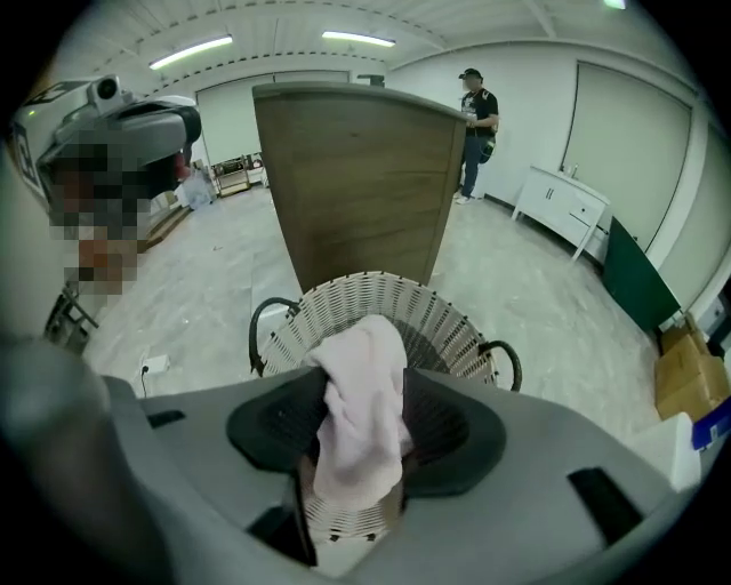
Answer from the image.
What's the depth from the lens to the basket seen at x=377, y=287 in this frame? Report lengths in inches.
The camera is 16.9 inches from the basket seen at x=377, y=287.
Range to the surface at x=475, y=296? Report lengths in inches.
I'd say 35.0 inches.
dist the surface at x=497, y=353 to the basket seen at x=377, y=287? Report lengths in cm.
roughly 68.2 centimetres
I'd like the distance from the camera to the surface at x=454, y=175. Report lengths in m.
The surface at x=454, y=175 sits about 0.401 metres away.
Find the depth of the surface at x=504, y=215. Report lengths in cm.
That's 194.1 centimetres.
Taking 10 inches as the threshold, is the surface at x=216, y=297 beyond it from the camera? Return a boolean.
true
